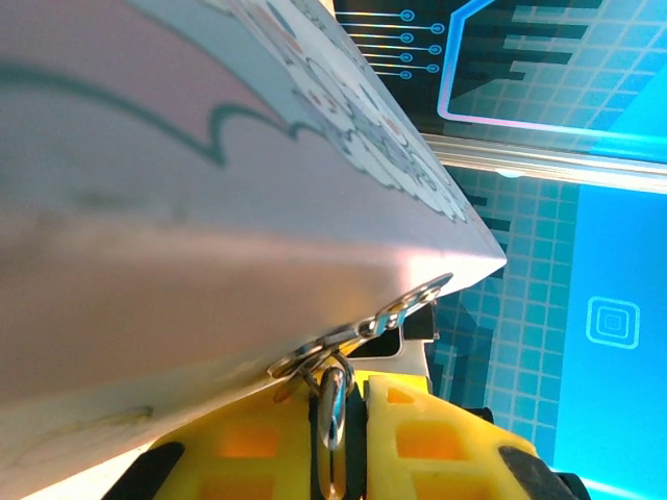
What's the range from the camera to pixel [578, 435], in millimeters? 615 mm
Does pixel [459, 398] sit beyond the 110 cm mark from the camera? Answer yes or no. no
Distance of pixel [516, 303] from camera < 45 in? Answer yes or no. yes
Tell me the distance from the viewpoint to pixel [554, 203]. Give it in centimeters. 71.9 cm
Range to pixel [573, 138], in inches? 26.3 in
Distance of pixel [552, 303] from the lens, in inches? 26.5 in
